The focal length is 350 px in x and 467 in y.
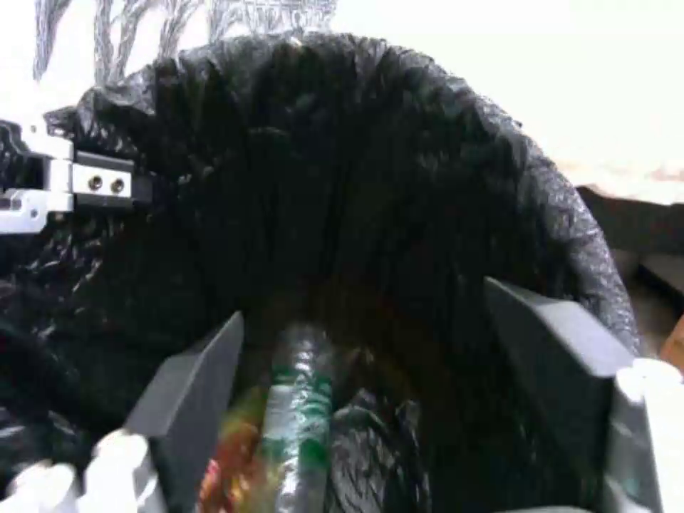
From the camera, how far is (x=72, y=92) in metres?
0.410

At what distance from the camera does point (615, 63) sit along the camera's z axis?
0.611 meters

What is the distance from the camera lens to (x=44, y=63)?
0.394 meters

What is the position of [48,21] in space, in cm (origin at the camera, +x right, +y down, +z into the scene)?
(-32.5, -19.4, 38.4)

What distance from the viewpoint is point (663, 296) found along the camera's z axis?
0.963 meters

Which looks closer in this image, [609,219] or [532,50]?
[532,50]

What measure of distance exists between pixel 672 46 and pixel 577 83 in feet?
0.727

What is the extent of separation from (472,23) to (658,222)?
63.9 centimetres

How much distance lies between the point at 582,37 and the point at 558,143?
0.134 meters

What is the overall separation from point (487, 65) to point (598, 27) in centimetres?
23.1

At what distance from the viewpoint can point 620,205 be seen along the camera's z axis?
29.15 inches

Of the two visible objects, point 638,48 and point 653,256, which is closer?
point 638,48

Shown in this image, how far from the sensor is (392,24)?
0.478 meters

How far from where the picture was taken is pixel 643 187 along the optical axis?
2.306 feet

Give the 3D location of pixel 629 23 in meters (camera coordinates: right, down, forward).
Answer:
(0.494, -0.297, 0.590)

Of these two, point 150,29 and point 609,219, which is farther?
point 609,219

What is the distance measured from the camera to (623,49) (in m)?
0.610
